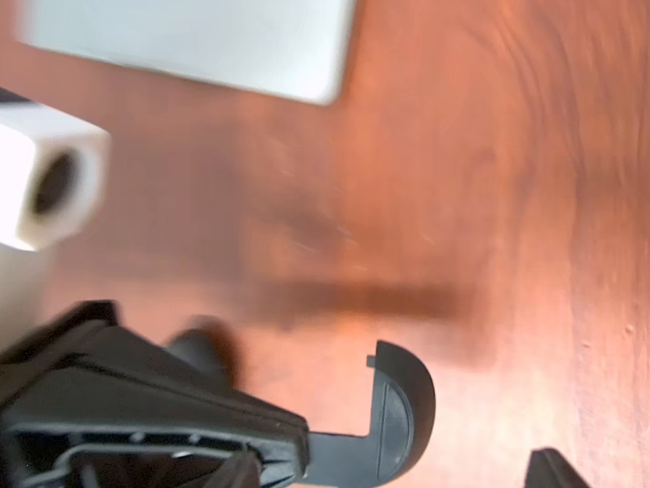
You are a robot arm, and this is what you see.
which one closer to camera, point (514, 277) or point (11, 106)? Between point (514, 277) and point (11, 106), the lens is nearest to point (11, 106).
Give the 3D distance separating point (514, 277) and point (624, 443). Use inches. Between point (514, 277) and point (624, 443), the distance is 2.7 inches.
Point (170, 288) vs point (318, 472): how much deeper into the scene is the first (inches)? Along the optical axis, point (170, 288) is offset behind point (318, 472) by 6.0 inches.
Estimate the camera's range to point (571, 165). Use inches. As far as I can tell, point (571, 165) is 5.9 inches from the camera.
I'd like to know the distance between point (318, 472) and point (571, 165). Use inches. Point (318, 472) and point (571, 165) sit about 5.4 inches from each other.
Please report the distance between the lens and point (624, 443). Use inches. From the lens, point (624, 443) is about 5.7 inches away.
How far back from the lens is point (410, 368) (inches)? Point (410, 368) appears at a camera distance of 5.9 inches.
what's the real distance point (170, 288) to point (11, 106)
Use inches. The actual distance between point (170, 288) and point (11, 106) is close to 7.3 inches.
